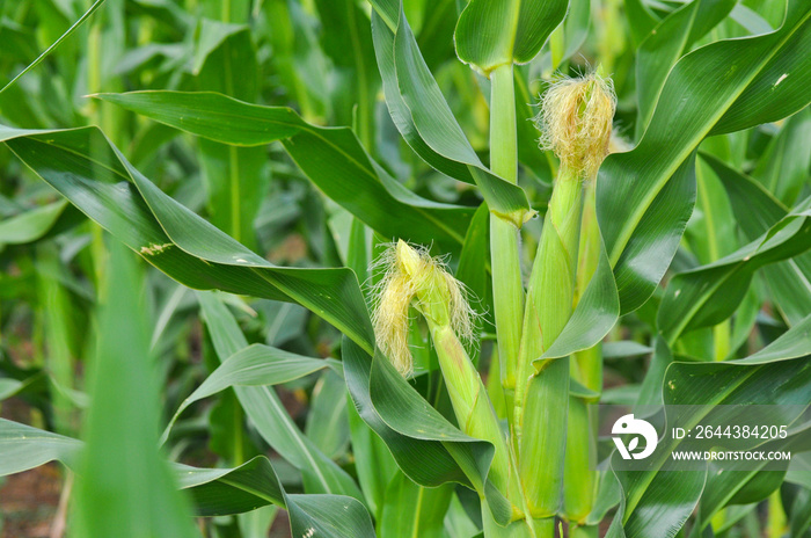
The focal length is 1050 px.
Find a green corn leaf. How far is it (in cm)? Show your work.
Pixel: (311, 154)
Opposite edges: (99, 95), (464, 231)
Apparent span = √((464 - 99)² + (231 - 95)²) = 390 px
Real span ≈ 27.3 cm
Distance from the camera = focal length × real span / apparent span = 1050 × 27.3 / 390 = 73.5 cm
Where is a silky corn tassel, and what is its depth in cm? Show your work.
Pixel: (424, 296)
Opposite edges: (406, 376), (422, 248)
Apparent span = √((422 - 406)² + (376 - 248)²) = 129 px
Real span ≈ 7.8 cm
Distance from the camera = focal length × real span / apparent span = 1050 × 7.8 / 129 = 63.5 cm
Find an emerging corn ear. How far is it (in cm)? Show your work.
Pixel: (555, 290)
Opposite edges: (538, 530), (579, 78)
Apparent span = √((579 - 538)² + (530 - 78)²) = 454 px
Real span ≈ 27.2 cm
Distance from the camera = focal length × real span / apparent span = 1050 × 27.2 / 454 = 62.9 cm
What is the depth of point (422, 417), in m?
0.603
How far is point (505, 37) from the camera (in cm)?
61.9
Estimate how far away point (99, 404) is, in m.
0.351
